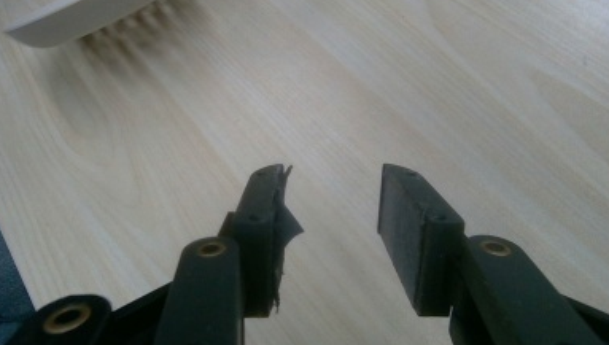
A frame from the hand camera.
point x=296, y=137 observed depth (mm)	174
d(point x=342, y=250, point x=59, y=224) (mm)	142
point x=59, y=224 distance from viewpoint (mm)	173
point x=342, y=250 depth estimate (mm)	154
